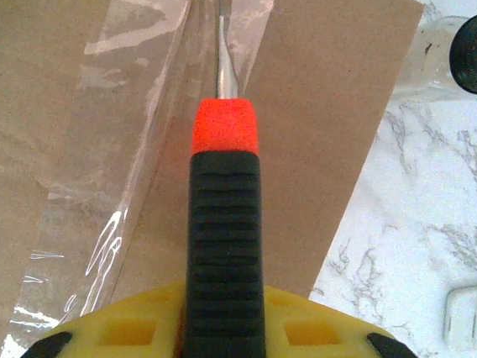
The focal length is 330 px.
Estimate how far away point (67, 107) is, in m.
0.09
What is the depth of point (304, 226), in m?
0.10
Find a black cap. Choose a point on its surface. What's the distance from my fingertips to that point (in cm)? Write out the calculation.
Where the fingertips would meet: pixel (221, 300), depth ≈ 9.3 cm
Black cap: pixel (468, 56), depth ≈ 17.3 cm
Forward = object depth − fingertip depth = 17.3 − 9.3 = 8.0 cm
Right of the fingertips ≈ 13.1 cm
Down from the fingertips ≈ -9.7 cm
Distance = √(forward² + right² + down²) = √(8.0² + 13.1² + (-9.7)²) = 18.2 cm
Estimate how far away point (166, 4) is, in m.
0.09
